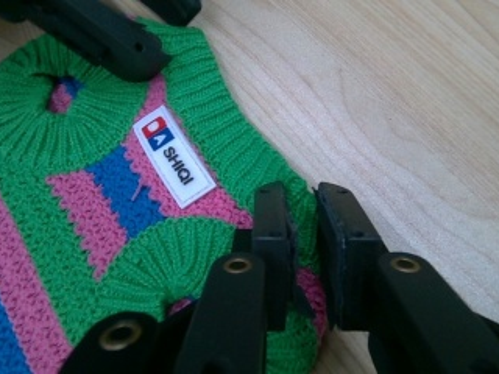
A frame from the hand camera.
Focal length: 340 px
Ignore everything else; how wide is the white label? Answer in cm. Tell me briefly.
The real width of the white label is roughly 1.2 cm.
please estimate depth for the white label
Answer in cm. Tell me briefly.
Relative to the camera, the white label sits at a depth of 9.9 cm.
